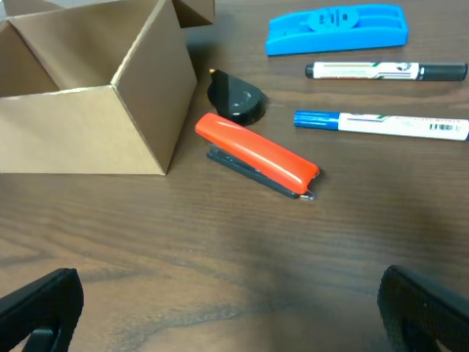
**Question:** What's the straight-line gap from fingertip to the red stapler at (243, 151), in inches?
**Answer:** 6.1

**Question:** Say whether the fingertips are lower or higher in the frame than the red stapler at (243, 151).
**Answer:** lower

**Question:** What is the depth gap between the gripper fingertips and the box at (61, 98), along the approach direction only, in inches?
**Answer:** 5.9

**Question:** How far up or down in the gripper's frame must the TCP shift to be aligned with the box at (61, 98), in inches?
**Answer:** 1.1 up

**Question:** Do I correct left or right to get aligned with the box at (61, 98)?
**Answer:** left

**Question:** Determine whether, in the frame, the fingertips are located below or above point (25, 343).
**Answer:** above

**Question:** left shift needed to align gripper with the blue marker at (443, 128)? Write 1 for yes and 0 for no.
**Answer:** 0

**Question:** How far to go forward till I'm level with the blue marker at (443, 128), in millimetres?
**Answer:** 160

